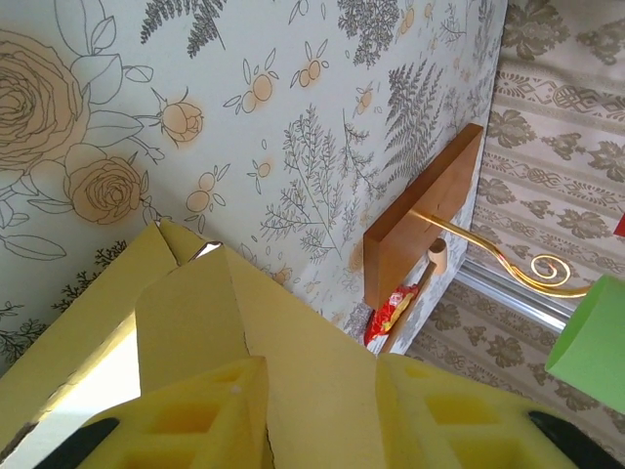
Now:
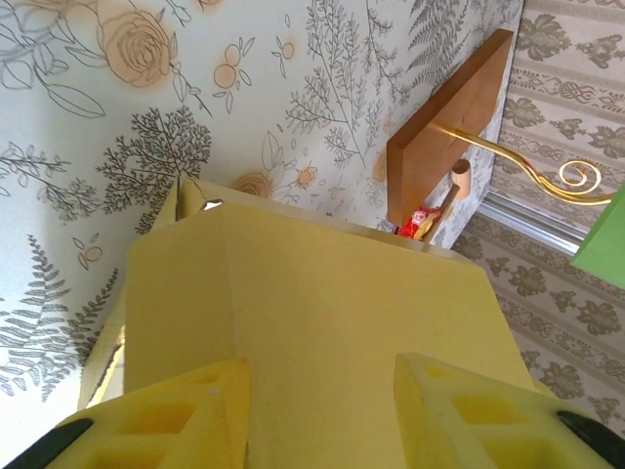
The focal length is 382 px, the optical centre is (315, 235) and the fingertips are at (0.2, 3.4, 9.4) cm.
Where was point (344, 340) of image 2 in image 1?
out of view
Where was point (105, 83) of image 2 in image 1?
[69, 226]
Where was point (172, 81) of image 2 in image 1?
[142, 213]
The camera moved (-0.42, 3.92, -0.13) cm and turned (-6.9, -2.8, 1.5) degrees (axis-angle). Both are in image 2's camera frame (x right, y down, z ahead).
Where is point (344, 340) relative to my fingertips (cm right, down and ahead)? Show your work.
Match in image 1: out of view, so can't triangulate
Depth by eye ≈ 13.3 cm
Right of the camera = (x − centre x) × depth / focal length = (344 − 315) × 13.3 / 382 = 1.0 cm
Down from the camera = (y − centre y) × depth / focal length = (340 − 235) × 13.3 / 382 = 3.7 cm
From the fingertips = (right, down, depth) − fingertips = (1.0, 3.7, 13.3) − (0.2, 3.4, 9.4) = (0.8, 0.3, 3.9) cm
Between the fingers? no
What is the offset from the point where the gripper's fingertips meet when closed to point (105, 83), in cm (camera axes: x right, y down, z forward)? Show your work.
Match in image 1: (69, 226)
Lens distortion: small
Without the rotation = (69, 226) rotated by (6.9, 2.8, -1.5) degrees = (92, 187)
Disparity in y = 187 − 83 = 104 px
Pixels from centre = 187 − 235 = -48 px
Depth = (focal length × move down − pixels from centre × move ahead) / disparity = (382 × 3.92 − (-48) × (-0.13)) / 104 = (1497.44 − 6.24) / 104 = 1491.2 / 104 = 14.3 cm
Right of the camera ≈ -8.0 cm
Down from the camera ≈ -5.8 cm
From the fingertips = (right, down, depth) − fingertips = (-8.0, -5.8, 14.3) − (0.2, 3.4, 9.4) = (-8.2, -9.2, 4.9) cm
Between the fingers? no
